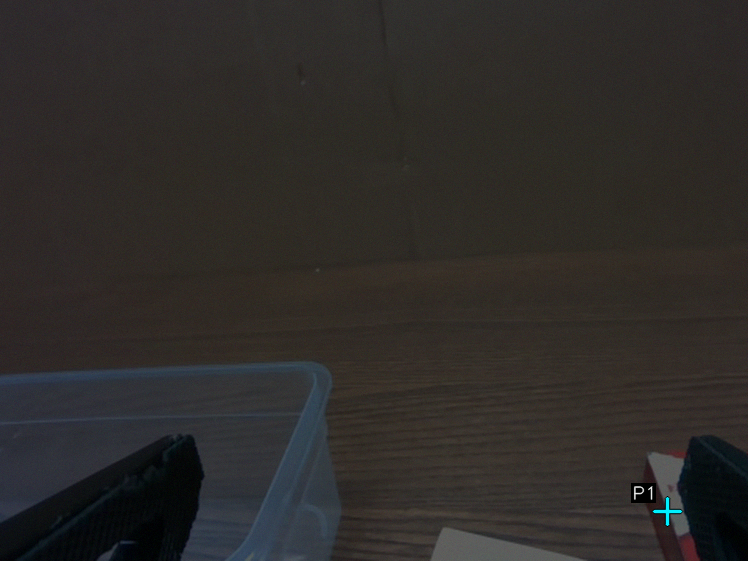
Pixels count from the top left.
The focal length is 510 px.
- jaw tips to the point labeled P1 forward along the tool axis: 112 mm.
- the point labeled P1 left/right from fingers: 119 mm to the right.
